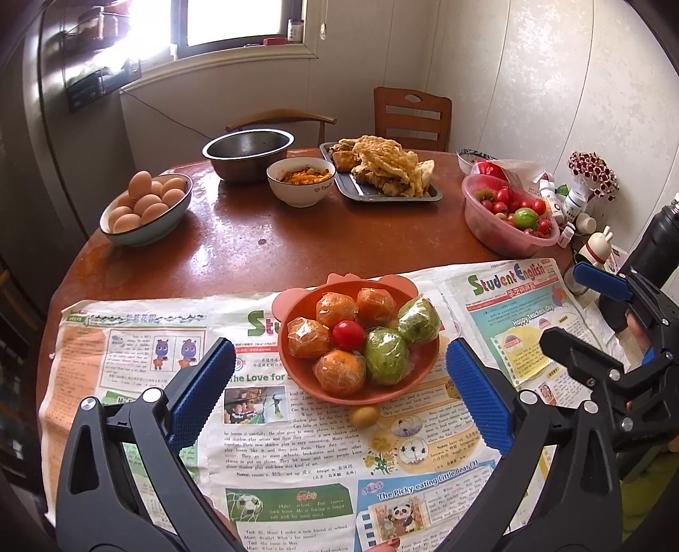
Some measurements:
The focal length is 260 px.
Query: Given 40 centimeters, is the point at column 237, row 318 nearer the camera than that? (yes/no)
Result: yes
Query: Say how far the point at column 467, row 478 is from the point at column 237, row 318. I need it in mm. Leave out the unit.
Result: 290
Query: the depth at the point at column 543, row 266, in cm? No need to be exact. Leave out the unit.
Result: 36
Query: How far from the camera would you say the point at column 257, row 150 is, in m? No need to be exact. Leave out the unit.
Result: 0.53
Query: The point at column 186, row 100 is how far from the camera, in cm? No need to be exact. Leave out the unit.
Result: 82
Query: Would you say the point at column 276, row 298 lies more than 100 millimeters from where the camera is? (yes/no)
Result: yes
